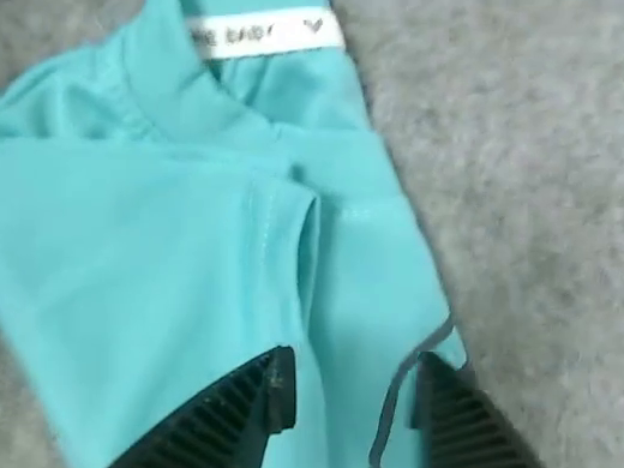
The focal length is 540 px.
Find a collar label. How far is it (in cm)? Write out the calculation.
Position in the image: (262, 34)
Endpoints: (195, 40), (338, 26)
Span in pixels = √((338 - 195)² + (40 - 26)²) = 144 px
True span ≈ 4.2 cm
Depth = focal length × true span / span in pixels = 540 × 4.2 / 144 = 15.8 cm
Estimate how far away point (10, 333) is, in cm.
15.3
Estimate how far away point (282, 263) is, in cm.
15.4
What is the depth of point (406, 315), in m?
0.170
